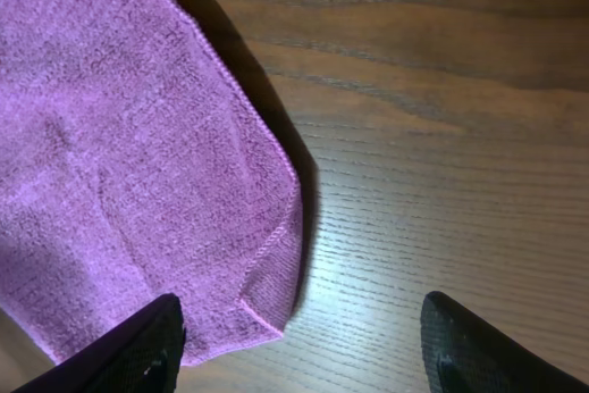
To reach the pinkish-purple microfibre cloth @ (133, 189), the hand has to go left.
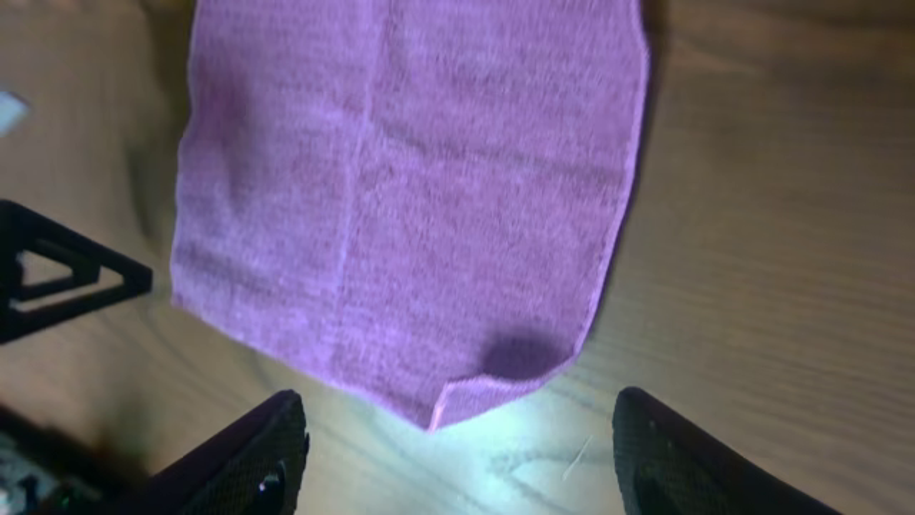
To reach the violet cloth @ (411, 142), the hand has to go left.
